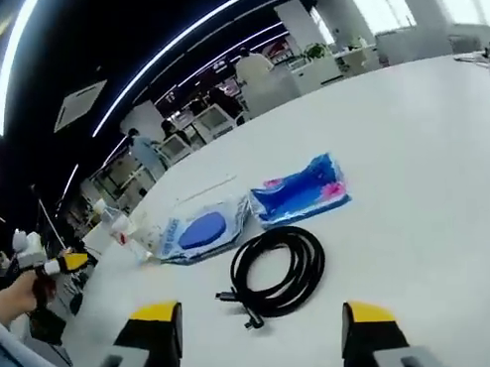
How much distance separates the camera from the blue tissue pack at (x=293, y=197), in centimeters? 29.6 cm
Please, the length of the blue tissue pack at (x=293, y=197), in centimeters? 13.5 cm
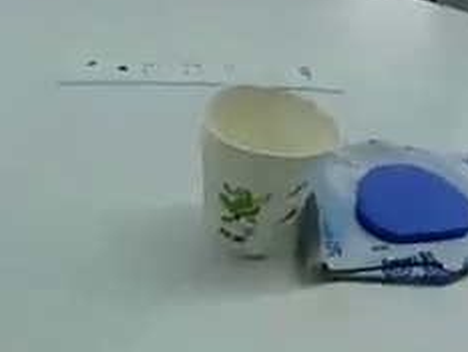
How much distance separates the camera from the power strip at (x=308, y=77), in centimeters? 44.7 cm
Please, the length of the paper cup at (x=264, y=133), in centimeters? 8.7 cm
